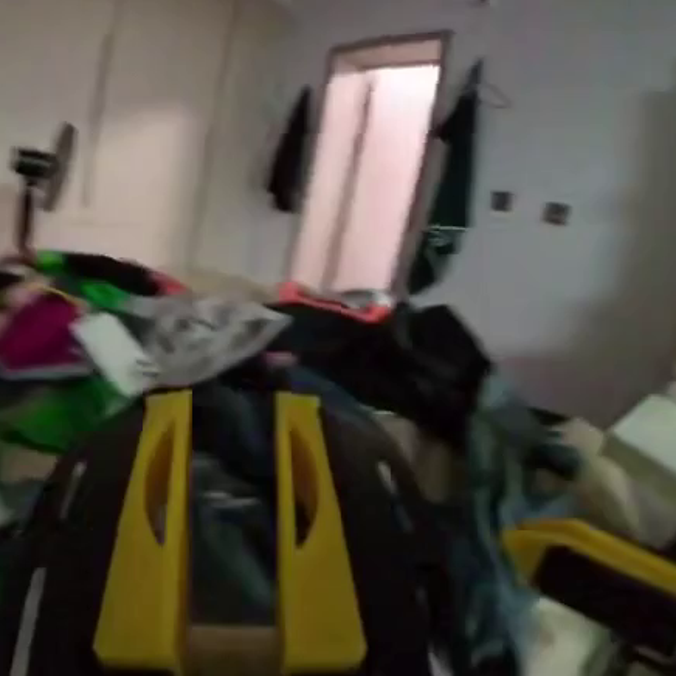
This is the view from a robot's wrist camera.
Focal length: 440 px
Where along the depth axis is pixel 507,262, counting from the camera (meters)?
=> 2.769 m
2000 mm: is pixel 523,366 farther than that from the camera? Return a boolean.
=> true
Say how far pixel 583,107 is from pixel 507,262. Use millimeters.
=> 1099 mm
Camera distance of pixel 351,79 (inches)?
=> 151.4 in
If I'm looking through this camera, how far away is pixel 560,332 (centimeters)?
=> 247.5 cm
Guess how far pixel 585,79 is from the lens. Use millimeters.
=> 2210 mm
